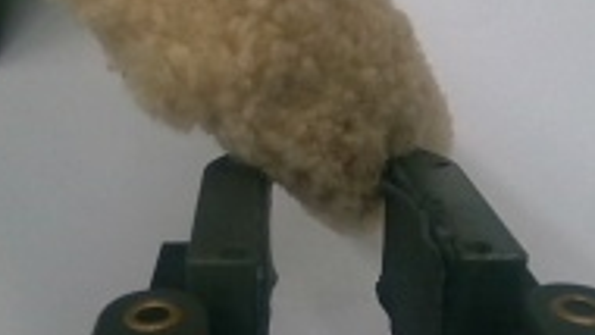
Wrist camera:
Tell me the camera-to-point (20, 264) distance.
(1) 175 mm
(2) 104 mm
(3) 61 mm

1

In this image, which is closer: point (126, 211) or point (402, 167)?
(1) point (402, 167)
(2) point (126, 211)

1

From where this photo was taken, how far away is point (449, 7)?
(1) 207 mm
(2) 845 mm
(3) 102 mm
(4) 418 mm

1

